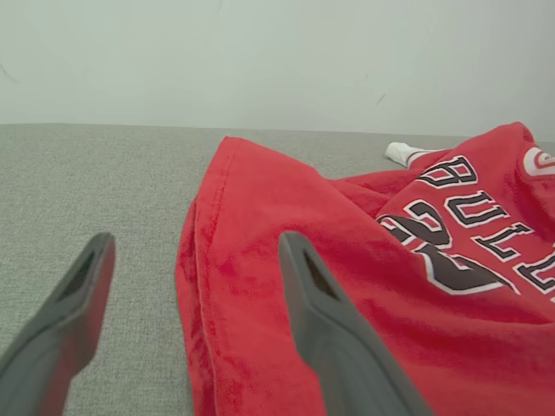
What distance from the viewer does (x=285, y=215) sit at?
0.819 ft

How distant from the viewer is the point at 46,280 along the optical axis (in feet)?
0.70

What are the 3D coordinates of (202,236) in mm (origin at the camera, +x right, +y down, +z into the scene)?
(-45, 17, 249)

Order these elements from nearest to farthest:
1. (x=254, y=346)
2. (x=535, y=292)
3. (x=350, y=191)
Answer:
(x=254, y=346) < (x=535, y=292) < (x=350, y=191)

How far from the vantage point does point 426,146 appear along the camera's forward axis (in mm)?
489

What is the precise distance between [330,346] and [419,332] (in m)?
0.16

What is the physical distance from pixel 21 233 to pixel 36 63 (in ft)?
1.30

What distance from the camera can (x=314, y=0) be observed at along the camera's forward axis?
0.58 meters

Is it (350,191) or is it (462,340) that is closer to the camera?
(462,340)

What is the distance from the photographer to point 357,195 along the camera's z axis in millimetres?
309

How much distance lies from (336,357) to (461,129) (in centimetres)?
72.9

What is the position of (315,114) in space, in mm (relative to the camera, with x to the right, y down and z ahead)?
(58, -144, 663)

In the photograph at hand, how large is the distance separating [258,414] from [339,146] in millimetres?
308

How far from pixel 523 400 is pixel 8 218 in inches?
11.90

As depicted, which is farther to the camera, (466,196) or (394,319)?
(466,196)

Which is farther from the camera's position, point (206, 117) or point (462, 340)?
point (206, 117)

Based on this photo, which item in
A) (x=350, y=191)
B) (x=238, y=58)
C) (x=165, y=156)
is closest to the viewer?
(x=350, y=191)

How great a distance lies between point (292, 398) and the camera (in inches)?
7.17

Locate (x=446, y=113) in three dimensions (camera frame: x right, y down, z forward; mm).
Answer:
(263, -149, 713)

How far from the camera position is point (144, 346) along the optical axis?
19.3 cm

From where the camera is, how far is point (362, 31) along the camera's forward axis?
0.61 m

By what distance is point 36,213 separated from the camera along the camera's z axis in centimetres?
26.1

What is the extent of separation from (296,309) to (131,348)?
0.13m
